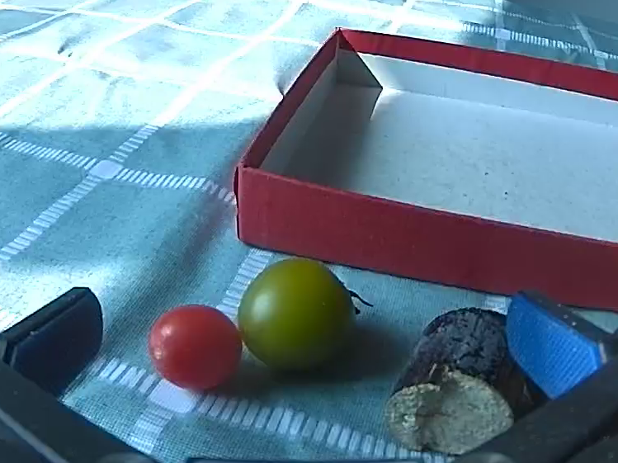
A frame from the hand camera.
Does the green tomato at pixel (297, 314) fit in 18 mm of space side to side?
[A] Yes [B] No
B
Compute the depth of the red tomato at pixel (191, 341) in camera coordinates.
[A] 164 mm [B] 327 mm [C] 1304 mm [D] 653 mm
A
